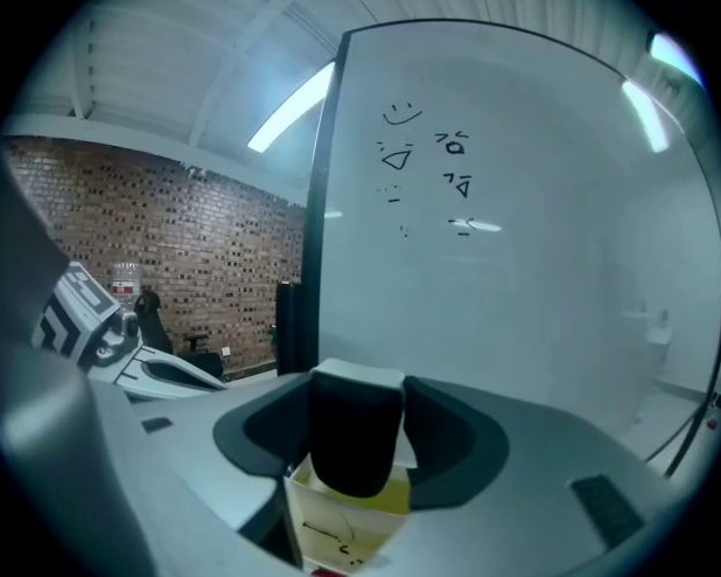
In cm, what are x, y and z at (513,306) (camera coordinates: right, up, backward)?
(11.7, -1.4, -10.9)

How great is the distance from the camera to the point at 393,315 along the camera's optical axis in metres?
0.136

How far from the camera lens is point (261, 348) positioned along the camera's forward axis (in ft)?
7.019

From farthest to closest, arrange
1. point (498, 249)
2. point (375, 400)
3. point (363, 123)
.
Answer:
1. point (363, 123)
2. point (498, 249)
3. point (375, 400)

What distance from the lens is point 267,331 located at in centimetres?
222.5

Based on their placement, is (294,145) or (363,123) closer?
(363,123)

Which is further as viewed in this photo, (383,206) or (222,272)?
(222,272)

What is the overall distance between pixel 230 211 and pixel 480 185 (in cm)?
250.6

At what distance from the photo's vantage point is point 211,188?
152.8cm

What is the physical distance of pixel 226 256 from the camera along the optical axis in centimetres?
177.4

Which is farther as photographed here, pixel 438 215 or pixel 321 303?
pixel 321 303

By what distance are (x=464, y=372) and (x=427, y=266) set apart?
88 mm

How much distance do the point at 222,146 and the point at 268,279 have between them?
1.824 metres

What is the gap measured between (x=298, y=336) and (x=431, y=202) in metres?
0.165

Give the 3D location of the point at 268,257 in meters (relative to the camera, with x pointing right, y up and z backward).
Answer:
(-1.264, 0.425, -2.248)

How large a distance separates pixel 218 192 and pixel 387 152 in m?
2.477

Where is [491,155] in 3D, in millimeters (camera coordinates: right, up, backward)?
(119, 120, -113)

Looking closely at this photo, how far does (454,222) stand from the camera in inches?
4.89

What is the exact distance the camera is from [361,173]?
0.148 meters

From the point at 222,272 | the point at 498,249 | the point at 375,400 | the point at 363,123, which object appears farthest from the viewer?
the point at 222,272

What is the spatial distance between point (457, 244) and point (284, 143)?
2.592 metres

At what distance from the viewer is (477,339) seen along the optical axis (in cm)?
11.6

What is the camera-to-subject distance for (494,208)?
11.5 centimetres
